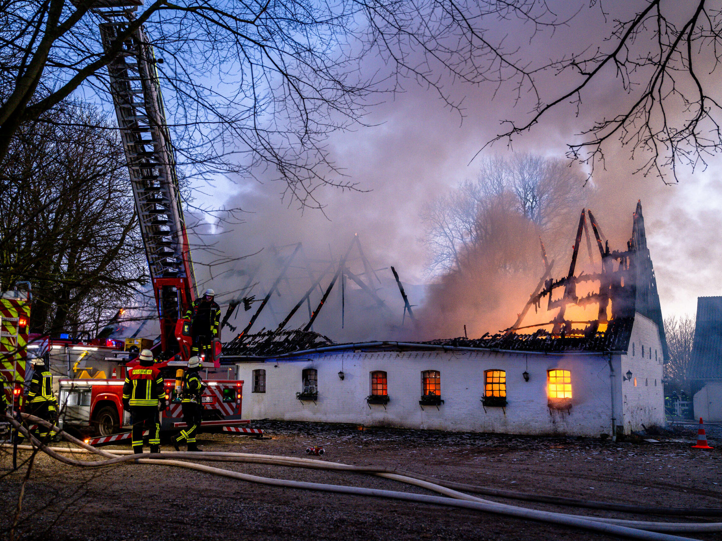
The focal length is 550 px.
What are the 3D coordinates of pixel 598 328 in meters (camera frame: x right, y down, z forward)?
(6.90, 1.69, 15.78)

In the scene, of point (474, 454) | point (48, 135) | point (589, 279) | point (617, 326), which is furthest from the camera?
point (589, 279)

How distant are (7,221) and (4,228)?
17 centimetres

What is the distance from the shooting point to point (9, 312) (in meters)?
4.68

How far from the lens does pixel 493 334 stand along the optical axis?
2085 cm

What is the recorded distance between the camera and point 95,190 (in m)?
3.89

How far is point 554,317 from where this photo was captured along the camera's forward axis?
19.1 m

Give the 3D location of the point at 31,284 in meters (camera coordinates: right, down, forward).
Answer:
(-2.22, 0.09, 3.71)

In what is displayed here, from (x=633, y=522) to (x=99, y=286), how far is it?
4.38 meters

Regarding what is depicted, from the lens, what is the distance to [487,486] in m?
6.44

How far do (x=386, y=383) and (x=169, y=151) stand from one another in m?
14.2

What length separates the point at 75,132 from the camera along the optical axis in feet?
13.6

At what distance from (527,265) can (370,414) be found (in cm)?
1180

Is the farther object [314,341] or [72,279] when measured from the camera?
[314,341]

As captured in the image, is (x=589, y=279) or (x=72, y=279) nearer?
(x=72, y=279)

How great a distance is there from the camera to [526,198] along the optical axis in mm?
25710

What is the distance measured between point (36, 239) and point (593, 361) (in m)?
13.5

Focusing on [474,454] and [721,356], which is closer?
[474,454]

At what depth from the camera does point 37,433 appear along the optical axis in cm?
345

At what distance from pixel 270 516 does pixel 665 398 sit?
1426 inches

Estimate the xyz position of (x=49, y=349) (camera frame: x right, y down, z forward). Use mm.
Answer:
(-4358, 1113, 7718)

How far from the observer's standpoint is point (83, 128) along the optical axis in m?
4.41

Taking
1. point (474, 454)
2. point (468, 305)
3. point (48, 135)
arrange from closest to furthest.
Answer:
point (48, 135), point (474, 454), point (468, 305)
